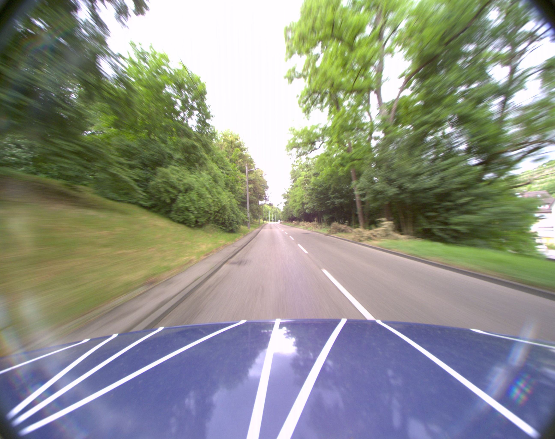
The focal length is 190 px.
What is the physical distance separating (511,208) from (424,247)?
431 centimetres

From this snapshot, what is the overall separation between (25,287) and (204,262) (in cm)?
448

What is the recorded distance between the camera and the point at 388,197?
10.9m

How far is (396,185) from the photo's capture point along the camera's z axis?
10.1 m

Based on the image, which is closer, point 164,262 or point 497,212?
point 164,262

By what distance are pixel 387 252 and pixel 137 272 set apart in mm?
9081

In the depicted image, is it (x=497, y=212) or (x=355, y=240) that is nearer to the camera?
(x=497, y=212)

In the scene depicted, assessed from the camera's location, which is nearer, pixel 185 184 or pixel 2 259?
pixel 2 259

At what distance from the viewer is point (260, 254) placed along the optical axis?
9.71m

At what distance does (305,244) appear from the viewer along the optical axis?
1253 cm

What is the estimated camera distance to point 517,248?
36.3 ft

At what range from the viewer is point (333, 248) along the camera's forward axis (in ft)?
35.6

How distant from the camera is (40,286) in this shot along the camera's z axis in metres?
3.72

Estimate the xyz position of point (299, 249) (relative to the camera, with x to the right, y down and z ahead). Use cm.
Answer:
(115, 152, 1076)

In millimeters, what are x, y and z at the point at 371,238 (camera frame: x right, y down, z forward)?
(5340, 937, 11163)

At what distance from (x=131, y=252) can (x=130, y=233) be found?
2.13 meters

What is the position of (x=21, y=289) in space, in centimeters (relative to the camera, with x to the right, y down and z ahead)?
(-464, 122, 351)

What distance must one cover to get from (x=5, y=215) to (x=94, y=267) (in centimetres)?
387

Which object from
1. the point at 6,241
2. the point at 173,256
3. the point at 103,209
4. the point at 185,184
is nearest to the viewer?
the point at 6,241

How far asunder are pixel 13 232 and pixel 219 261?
18.0 feet

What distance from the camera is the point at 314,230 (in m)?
23.5

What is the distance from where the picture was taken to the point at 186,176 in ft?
47.1

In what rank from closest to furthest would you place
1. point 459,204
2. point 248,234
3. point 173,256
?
1. point 173,256
2. point 459,204
3. point 248,234
